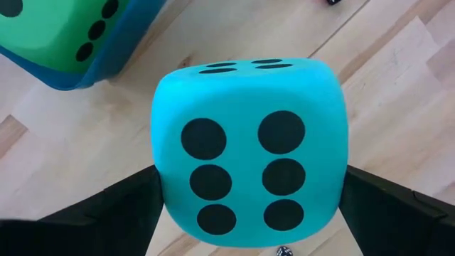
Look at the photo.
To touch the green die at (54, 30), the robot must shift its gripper 12.4 cm to the left, 6.5 cm up and 6.3 cm forward.
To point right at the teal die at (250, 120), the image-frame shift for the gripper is up.
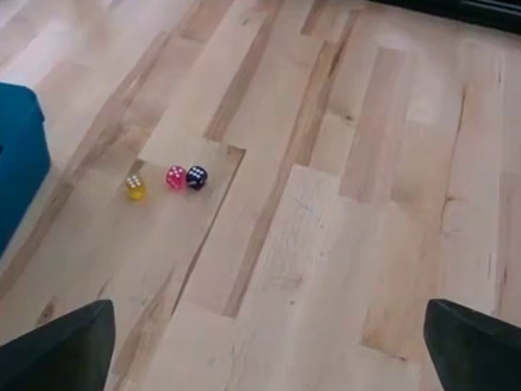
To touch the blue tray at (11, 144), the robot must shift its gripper 17.1 cm to the left, 0.7 cm up and 23.4 cm forward.
